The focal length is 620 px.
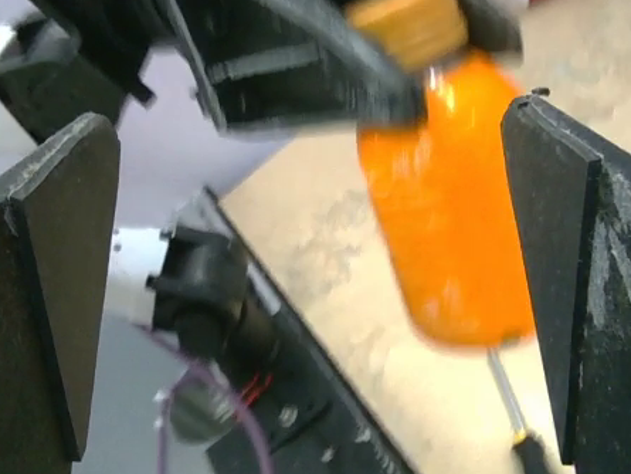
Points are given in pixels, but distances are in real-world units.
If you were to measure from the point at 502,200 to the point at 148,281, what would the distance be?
0.349 metres

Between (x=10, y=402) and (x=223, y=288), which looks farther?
(x=223, y=288)

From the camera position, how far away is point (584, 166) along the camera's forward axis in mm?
98

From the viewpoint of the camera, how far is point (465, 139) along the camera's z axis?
0.172 metres

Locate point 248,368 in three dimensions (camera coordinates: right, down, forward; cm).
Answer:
(-5.9, 11.6, 54.1)

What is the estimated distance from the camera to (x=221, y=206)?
767 mm

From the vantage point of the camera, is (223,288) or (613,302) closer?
(613,302)

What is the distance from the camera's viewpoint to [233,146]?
29.75 inches

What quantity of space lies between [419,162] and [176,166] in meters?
0.595

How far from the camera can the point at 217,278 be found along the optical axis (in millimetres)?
482

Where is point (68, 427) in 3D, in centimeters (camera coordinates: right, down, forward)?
(-4.4, 3.4, 10.9)

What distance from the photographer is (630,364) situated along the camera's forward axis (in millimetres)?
89

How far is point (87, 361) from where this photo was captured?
11.8cm

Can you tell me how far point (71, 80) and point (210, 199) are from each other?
46.2cm

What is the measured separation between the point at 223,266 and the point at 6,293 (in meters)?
0.400

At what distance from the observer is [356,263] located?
0.638 m

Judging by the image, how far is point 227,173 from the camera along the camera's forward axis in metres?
0.764

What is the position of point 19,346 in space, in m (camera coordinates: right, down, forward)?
(-0.047, 0.017, 0.096)

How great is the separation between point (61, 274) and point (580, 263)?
3.44 inches

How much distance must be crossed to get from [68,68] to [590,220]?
0.258 metres
